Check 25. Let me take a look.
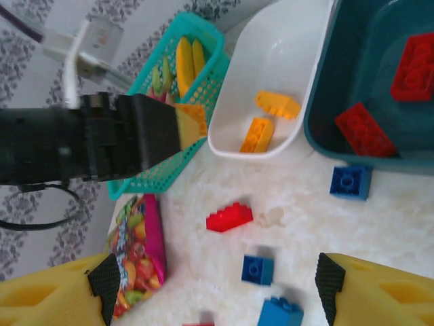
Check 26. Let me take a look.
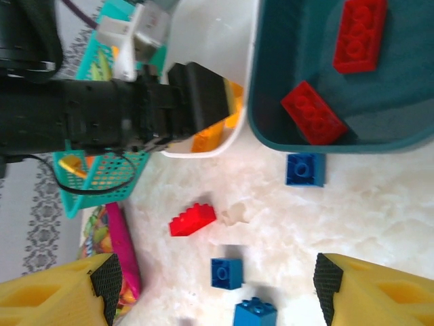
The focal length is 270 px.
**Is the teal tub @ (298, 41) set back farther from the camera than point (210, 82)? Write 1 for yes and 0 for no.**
1

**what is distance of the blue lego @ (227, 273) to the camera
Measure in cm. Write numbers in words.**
thirty centimetres

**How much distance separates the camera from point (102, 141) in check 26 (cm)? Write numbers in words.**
twenty-one centimetres

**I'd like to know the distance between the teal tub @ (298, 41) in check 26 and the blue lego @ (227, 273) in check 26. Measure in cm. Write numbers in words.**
twenty-seven centimetres

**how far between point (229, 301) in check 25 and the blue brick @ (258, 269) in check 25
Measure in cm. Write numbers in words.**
eight centimetres

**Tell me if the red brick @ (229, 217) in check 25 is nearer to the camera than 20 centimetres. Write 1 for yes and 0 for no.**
0

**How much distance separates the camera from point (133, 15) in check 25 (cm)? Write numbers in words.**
sixty-one centimetres

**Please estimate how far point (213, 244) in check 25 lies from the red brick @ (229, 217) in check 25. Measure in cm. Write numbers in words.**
seven centimetres

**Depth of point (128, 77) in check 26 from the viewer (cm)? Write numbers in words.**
twenty-two centimetres

